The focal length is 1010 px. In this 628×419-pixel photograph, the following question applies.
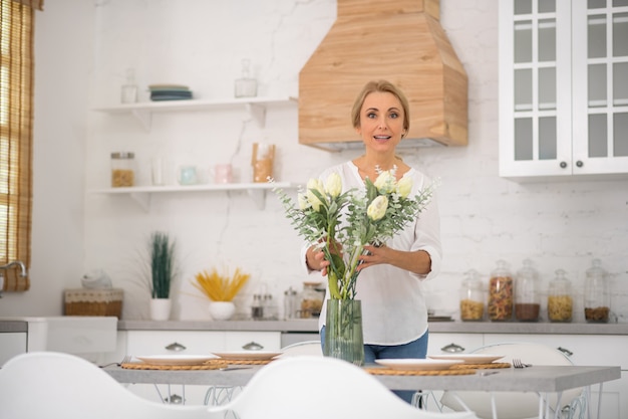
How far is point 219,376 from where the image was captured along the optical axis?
2305 mm

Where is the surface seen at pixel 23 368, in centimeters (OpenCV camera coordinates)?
(-64, 35, 223)

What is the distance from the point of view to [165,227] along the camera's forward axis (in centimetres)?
550

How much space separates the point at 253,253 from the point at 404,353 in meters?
2.53

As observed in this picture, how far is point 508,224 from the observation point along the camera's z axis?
15.8 feet

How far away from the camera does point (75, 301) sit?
529 centimetres

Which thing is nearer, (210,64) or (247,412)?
(247,412)

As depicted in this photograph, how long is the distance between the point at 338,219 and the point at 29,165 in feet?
9.40

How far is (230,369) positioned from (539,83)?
8.31ft

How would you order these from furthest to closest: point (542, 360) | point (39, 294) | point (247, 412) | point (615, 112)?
point (39, 294), point (615, 112), point (542, 360), point (247, 412)

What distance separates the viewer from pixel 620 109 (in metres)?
4.34

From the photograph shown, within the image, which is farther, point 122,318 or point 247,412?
point 122,318

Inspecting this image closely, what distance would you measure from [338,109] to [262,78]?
2.51 feet

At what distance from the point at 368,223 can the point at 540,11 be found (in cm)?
237

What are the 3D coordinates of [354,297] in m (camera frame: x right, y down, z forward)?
(0.11, 0.24, 2.75)

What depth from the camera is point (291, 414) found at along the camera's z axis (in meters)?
1.98

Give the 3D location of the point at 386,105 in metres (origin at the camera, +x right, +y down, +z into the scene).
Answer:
(0.20, -0.29, 2.82)

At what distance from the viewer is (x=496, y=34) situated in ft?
16.1

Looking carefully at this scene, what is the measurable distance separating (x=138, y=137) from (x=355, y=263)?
3.32 meters

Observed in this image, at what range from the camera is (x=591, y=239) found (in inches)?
184

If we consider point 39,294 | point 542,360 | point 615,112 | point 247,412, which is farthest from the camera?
point 39,294

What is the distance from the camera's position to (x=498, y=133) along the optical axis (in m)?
4.87

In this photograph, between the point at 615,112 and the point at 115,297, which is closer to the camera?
the point at 615,112
